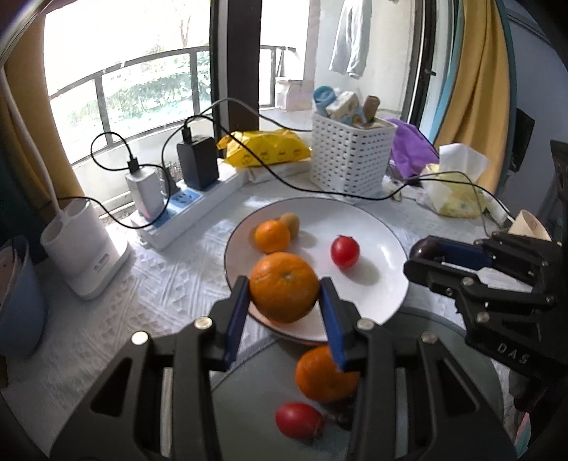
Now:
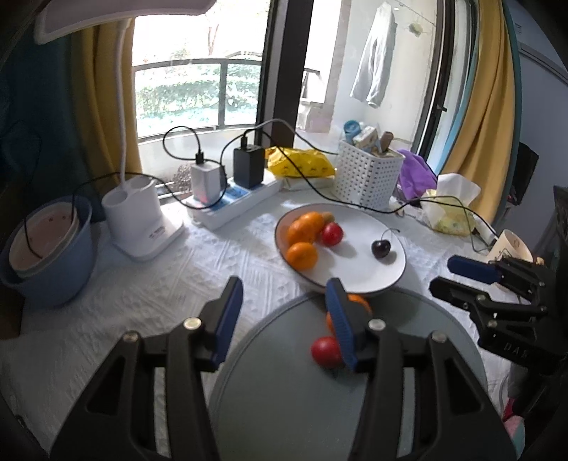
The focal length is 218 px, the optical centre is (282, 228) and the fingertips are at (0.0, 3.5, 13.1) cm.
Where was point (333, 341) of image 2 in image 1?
[303, 406]
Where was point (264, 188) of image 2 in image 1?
[221, 186]
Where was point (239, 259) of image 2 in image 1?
[188, 288]
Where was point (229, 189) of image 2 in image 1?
[178, 195]
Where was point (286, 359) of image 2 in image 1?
[248, 425]
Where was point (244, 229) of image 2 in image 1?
[196, 245]
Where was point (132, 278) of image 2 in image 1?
[83, 321]
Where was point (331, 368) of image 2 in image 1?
[304, 440]
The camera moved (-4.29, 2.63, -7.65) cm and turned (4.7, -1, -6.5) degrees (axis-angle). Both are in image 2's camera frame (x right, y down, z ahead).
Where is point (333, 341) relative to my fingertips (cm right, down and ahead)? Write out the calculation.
In image 1: (303, 406)
Lens distortion: too large to triangulate
Depth by eye: about 16.6 cm
Right of the camera: about 4.4 cm
Down from the camera: about 9.7 cm
Offset = (right, down, depth) - fingertips = (4.4, 9.7, 16.6) - (0.0, 3.5, 13.1) = (4.4, 6.2, 3.5) cm
Between the fingers? no
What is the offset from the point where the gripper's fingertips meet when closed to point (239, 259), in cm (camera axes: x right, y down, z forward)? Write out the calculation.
In image 1: (188, 288)
Lens distortion: too large to triangulate
Depth by eye: about 27.0 cm
Right of the camera: about -5.5 cm
Down from the camera: about 3.8 cm
Offset = (right, down, depth) - fingertips = (-5.5, 3.8, 27.0) - (0.0, 3.5, 13.1) = (-5.5, 0.3, 13.9) cm
Between the fingers? no
